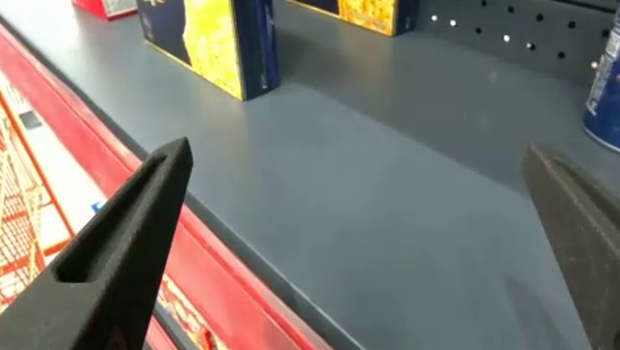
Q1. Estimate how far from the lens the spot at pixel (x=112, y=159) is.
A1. Approx. 302mm

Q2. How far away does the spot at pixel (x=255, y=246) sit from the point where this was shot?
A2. Approx. 229mm

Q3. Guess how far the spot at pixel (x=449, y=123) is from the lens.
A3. Approx. 309mm

